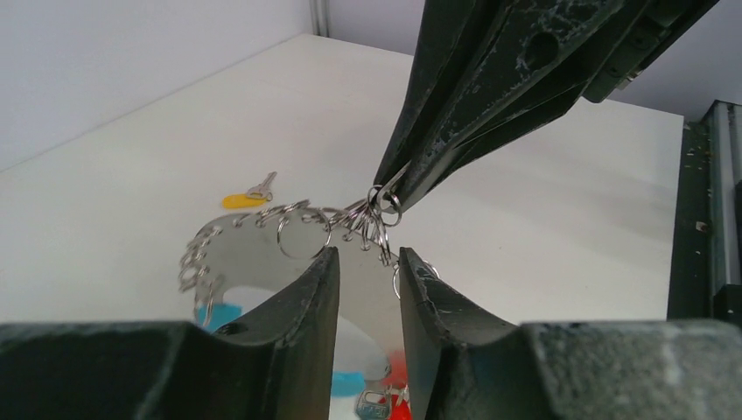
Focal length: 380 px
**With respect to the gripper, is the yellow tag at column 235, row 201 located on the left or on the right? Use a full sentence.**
For alignment with the yellow tag at column 235, row 201, the direction of travel is left.

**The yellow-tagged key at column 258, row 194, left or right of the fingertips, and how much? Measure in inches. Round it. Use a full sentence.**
Measured sideways from the fingers, the position of the yellow-tagged key at column 258, row 194 is 5 inches left.

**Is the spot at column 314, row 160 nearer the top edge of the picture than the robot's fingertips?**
Yes.

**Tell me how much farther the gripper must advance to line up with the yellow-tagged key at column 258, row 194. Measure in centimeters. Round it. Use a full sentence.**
The forward distance from the fingertips along the gripper's pointing direction to the yellow-tagged key at column 258, row 194 is 19 centimeters.

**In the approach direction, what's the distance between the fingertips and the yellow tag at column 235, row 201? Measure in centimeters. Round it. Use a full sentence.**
In the gripper's forward direction, the gap from the tips to the yellow tag at column 235, row 201 measures 19 centimeters.

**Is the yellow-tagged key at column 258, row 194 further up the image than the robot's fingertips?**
Yes.

